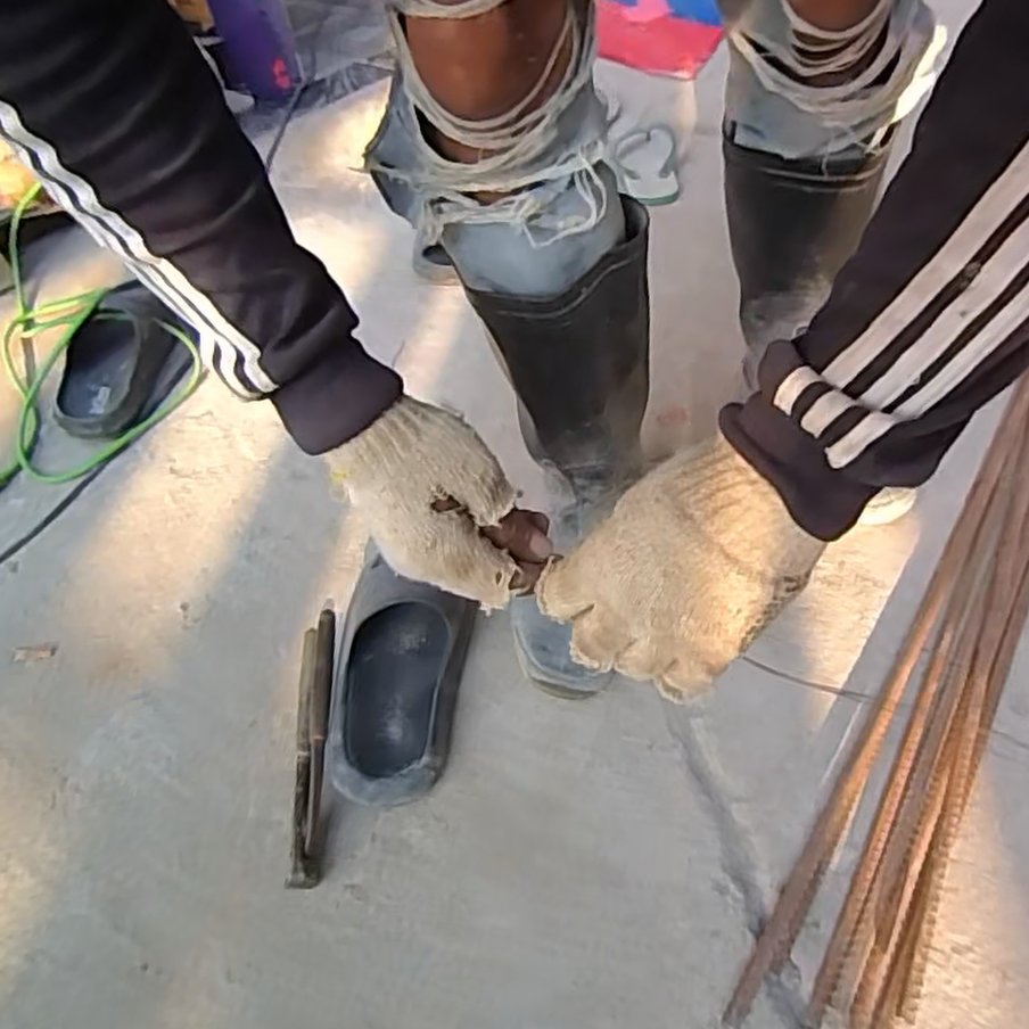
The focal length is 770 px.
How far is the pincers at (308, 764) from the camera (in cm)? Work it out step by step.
Opposite edges: (322, 609), (305, 889)
True size ≈ 23.6 cm
Size in the image = √((322 - 305)² + (889 - 609)²) = 281 px
Distance = focal length · true size / size in the image = 770 · 23.6 / 281 = 64.7 cm
